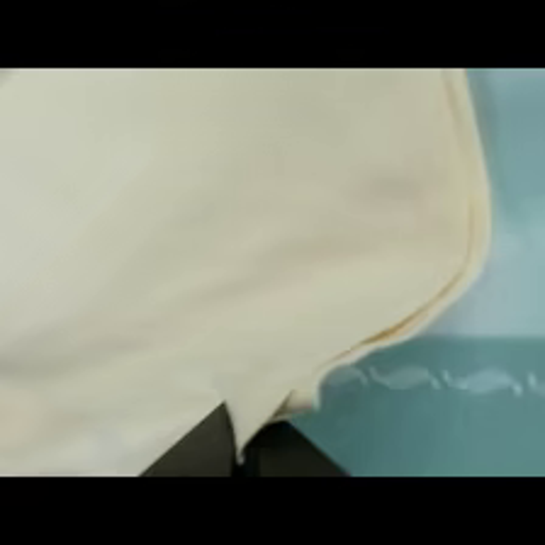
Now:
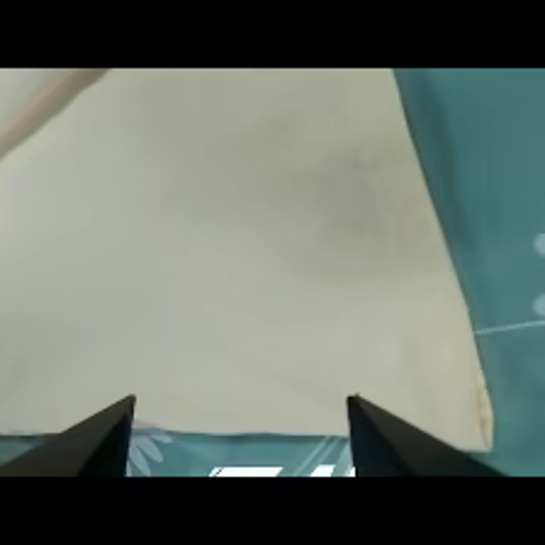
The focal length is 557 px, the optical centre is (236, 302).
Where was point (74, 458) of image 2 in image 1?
on the gripper
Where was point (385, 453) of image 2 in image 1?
on the gripper
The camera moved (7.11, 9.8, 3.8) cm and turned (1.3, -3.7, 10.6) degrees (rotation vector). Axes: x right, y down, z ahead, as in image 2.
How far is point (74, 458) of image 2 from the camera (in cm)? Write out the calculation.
Match in image 1: it moves with the camera, so can't triangulate
Depth by eye ≈ 14.1 cm
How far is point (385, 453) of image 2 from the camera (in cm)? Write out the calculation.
Match in image 1: it moves with the camera, so can't triangulate
Depth by eye ≈ 16.0 cm
